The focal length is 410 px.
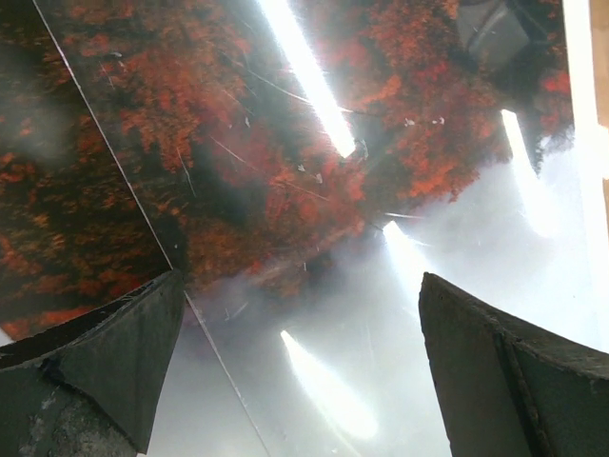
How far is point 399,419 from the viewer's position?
217 millimetres

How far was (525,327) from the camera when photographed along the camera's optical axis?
0.10 m

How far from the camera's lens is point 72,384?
7.6 centimetres

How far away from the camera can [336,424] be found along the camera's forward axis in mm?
201

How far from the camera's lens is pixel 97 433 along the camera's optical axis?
3.38 inches

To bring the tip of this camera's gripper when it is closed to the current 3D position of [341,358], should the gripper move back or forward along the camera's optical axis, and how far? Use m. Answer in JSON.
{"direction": "forward", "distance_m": 0.041}

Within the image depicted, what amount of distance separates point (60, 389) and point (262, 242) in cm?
9.4

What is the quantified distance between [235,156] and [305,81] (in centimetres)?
3.8

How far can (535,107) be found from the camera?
20.2 centimetres

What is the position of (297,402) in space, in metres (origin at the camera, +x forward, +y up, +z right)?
(0.188, -0.080, -0.003)

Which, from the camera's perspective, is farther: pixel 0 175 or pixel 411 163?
pixel 411 163

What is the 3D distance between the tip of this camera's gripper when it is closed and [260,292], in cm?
2.4

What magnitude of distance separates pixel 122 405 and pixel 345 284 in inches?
4.12

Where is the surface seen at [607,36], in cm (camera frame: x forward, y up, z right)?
(21.3, 10.0, 15.8)

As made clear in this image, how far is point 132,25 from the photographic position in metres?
0.12

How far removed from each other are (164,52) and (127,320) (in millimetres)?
83

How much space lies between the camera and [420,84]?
0.17 meters

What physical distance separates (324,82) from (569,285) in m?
0.20

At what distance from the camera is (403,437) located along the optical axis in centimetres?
22.2

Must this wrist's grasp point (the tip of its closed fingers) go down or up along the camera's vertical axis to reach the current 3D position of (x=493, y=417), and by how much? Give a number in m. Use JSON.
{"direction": "down", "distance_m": 0.023}

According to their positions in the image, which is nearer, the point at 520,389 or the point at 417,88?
the point at 520,389

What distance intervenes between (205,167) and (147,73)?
0.112ft

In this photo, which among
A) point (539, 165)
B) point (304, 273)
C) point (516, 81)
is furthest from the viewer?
point (539, 165)

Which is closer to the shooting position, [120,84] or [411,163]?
[120,84]

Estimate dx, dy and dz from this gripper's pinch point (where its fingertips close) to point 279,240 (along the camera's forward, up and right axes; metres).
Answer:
(0.013, 0.014, -0.008)

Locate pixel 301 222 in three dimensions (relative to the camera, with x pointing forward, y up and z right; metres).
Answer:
(0.163, 0.002, -0.001)

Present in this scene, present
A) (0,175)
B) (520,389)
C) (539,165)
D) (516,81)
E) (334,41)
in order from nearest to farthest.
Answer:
(520,389) → (0,175) → (334,41) → (516,81) → (539,165)
